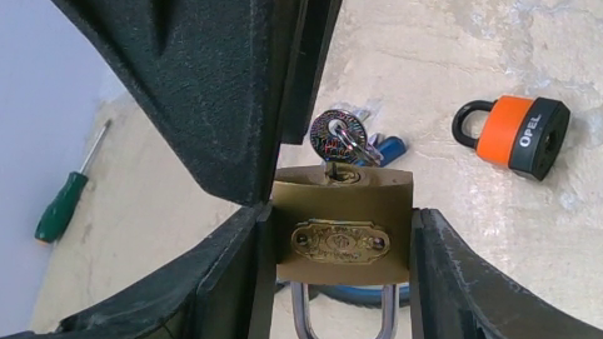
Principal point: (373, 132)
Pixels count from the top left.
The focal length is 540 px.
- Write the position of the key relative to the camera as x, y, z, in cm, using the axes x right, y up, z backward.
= -0.9, -0.1, -13.5
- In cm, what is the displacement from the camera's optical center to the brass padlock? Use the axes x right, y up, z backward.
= -0.8, -2.6, -13.6
